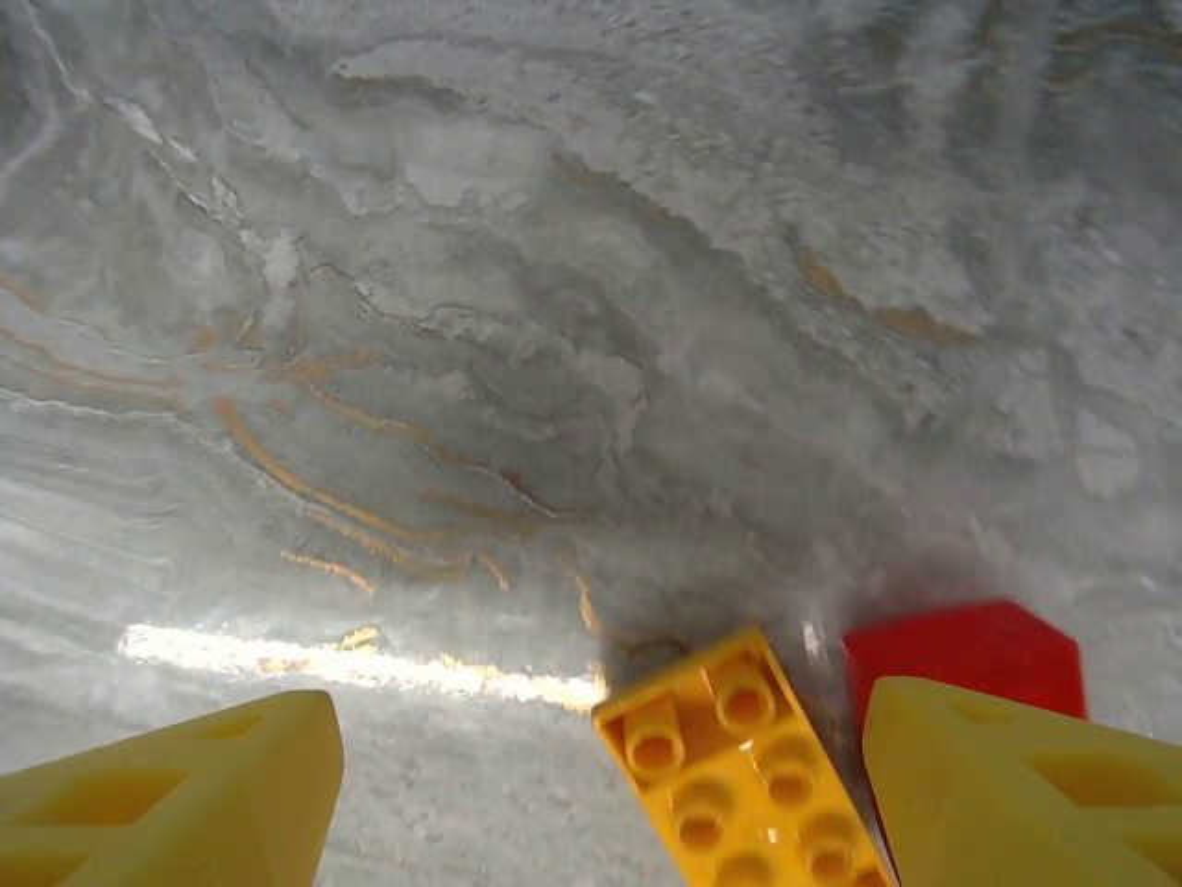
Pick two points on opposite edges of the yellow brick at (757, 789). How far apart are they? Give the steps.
Real size ≈ 3.1 cm
Edge pixels: (661, 842), (825, 753)
Size in the image = √((825 - 661)² + (842 - 753)²) = 187 px
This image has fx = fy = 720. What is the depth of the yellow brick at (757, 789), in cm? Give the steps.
Depth = focal length · real size / size in the image = 720 · 3.1 / 187 = 11.9 cm
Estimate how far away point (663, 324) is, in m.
0.126
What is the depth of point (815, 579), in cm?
13.4
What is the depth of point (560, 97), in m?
0.120
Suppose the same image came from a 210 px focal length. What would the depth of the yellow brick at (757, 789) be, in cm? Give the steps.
Depth = focal length · real size / size in the image = 210 · 3.1 / 187 = 3.5 cm
